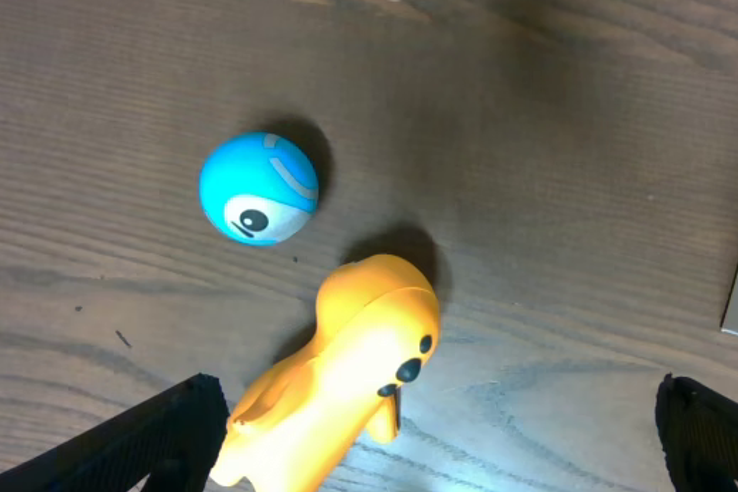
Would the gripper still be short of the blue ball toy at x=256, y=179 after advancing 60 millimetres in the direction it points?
yes
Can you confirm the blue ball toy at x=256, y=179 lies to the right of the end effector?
no
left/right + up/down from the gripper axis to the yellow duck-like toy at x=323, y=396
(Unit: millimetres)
51 millimetres left, 85 millimetres down
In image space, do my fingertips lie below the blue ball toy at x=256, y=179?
yes
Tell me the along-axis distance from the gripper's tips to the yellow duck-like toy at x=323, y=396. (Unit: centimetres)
8.6 centimetres
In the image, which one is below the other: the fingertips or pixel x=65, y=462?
pixel x=65, y=462
